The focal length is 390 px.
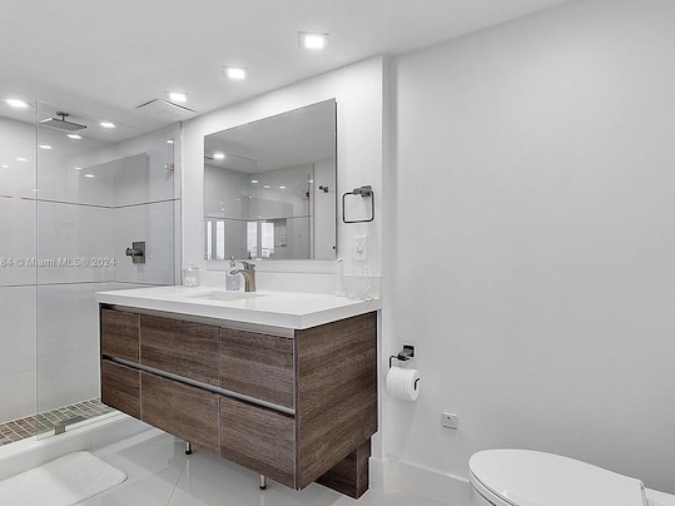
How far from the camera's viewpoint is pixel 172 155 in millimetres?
2913

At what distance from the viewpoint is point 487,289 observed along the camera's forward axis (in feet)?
5.52

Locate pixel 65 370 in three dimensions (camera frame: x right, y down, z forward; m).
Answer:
(-1.77, 0.77, 2.63)

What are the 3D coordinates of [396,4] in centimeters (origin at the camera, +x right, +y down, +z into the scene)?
(24, -98, 157)

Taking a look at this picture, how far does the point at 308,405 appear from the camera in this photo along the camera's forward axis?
1479 millimetres

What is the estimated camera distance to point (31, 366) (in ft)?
9.41

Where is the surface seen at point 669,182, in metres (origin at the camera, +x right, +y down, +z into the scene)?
(1.17, -0.25, 1.32)

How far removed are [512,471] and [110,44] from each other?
2.42 m

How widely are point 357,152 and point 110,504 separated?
2.05m

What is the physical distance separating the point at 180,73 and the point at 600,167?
2083 mm

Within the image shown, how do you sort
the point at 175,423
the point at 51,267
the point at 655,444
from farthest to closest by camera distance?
the point at 51,267
the point at 175,423
the point at 655,444

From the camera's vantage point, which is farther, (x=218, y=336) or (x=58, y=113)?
(x=58, y=113)

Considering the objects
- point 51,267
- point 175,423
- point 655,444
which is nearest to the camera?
point 655,444

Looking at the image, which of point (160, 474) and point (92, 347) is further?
point (92, 347)

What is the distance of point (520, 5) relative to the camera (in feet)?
5.10

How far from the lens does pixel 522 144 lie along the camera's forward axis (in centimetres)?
161

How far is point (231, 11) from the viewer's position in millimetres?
1640

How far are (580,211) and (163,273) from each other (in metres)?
2.64

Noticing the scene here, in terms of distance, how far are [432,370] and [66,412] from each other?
2.30 metres

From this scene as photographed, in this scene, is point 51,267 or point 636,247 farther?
point 51,267

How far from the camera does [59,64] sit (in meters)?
2.12

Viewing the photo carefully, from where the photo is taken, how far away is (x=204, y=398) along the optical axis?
1737 millimetres

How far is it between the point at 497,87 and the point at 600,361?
1.20 meters
